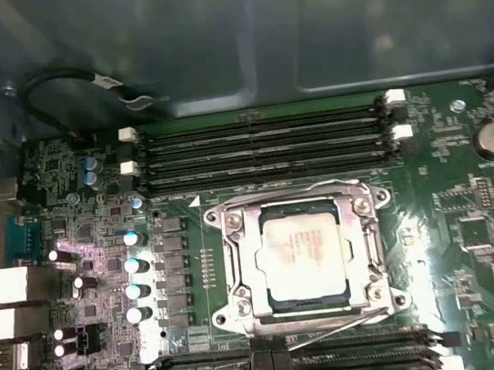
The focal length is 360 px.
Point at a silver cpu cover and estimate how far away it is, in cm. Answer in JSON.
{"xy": [305, 268], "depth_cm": 18.6}
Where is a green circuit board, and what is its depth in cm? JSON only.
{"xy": [460, 218], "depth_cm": 19.2}
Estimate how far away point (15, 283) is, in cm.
17.5
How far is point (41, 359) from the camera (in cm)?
19.2
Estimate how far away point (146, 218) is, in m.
0.206
